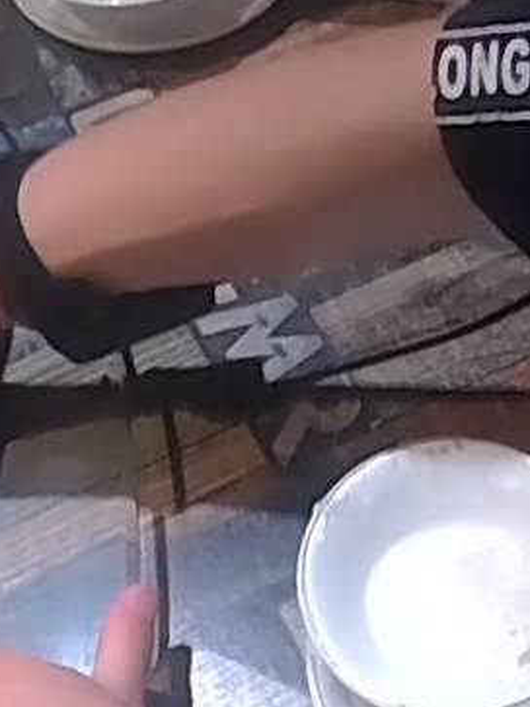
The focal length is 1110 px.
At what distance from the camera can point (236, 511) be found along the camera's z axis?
47.1 cm

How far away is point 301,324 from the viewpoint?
52.6 centimetres

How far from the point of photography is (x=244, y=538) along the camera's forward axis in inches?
18.13

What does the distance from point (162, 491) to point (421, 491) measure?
0.123m

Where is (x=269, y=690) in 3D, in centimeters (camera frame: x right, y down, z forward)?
(0.2, 13.1, 42.1)

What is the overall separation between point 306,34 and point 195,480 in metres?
0.295

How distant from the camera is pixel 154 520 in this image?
0.471m

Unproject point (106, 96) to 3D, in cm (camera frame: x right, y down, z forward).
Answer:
(-8.6, -14.0, 63.9)

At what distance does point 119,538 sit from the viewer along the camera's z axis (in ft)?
1.525

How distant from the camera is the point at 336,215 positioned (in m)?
0.358

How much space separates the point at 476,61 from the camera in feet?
1.035

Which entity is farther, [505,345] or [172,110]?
[505,345]

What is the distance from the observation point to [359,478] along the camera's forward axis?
1.371 ft

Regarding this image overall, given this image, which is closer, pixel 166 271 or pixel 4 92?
pixel 166 271

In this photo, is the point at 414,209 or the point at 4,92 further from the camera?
the point at 4,92

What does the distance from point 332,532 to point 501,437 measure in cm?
11.4

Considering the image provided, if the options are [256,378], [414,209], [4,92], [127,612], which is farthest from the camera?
[4,92]

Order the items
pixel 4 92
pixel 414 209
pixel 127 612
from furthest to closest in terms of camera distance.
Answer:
pixel 4 92 → pixel 127 612 → pixel 414 209

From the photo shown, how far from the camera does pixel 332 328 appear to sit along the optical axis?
52.4 centimetres

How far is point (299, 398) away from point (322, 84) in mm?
181

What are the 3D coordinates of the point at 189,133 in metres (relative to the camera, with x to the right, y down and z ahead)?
(-0.023, -0.070, 0.369)

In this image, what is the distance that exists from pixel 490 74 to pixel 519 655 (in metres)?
0.189

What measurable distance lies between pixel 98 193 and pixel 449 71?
0.414ft
